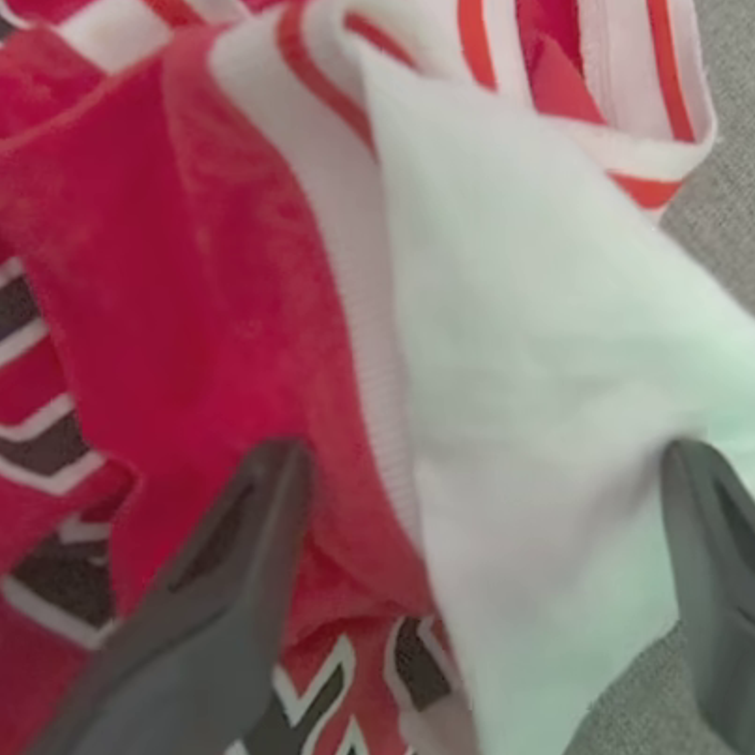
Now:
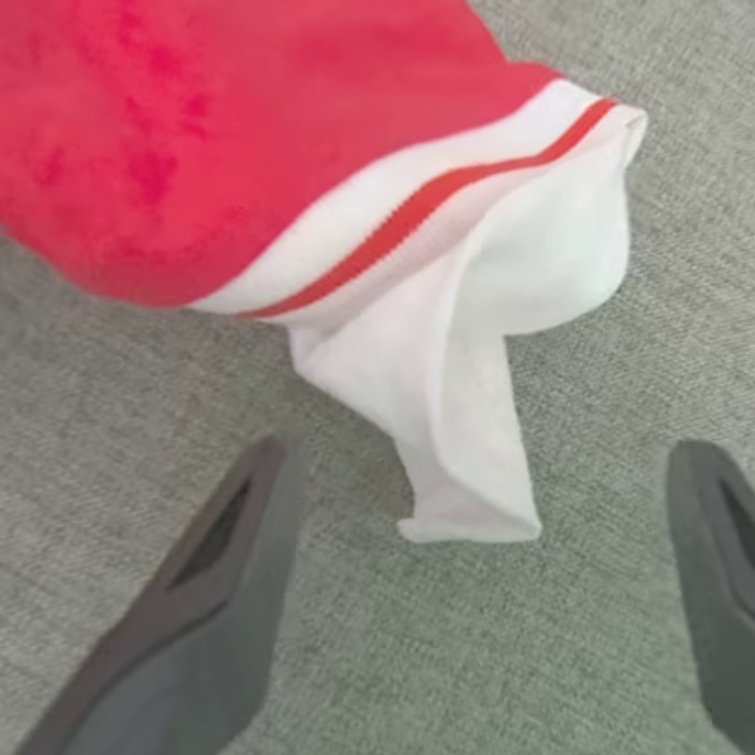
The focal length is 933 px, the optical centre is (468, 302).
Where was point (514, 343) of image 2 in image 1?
out of view
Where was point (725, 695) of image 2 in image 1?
on the gripper
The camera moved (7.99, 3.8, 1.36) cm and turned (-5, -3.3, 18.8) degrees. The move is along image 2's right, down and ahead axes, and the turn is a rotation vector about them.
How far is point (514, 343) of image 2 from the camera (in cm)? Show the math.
Same point in image 1: out of view, so can't triangulate
Depth by eye ≈ 16.7 cm
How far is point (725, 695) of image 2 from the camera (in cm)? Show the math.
Same point in image 1: it moves with the camera, so can't triangulate
Depth by eye ≈ 8.4 cm
